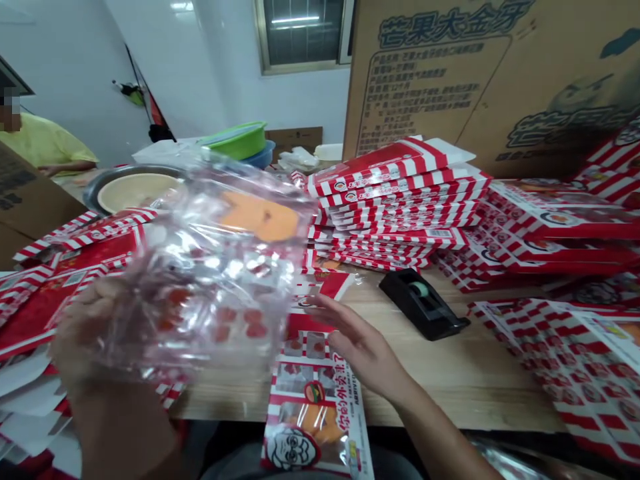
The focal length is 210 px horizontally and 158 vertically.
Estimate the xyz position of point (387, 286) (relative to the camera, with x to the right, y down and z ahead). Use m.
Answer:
(0.133, 0.127, 0.472)

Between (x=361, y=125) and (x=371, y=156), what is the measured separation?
0.07 meters

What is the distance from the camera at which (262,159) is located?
0.81 meters

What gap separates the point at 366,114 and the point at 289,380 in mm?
574

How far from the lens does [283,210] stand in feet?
0.71

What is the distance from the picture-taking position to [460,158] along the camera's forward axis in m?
0.33

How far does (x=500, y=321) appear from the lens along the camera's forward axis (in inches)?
17.13

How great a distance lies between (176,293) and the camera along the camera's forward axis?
0.15 metres

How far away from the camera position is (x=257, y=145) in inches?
29.62

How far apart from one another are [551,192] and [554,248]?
132 millimetres

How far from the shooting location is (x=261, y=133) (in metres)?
0.75

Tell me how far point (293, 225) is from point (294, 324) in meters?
0.26

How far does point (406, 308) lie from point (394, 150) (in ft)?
1.24

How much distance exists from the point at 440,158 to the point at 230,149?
65.9 centimetres

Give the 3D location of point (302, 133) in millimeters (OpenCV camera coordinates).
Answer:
(-164, -1211, 1788)

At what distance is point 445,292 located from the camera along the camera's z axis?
49.7 cm

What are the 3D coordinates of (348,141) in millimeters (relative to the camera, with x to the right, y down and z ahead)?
(47, -244, 402)

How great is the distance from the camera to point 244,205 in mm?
193
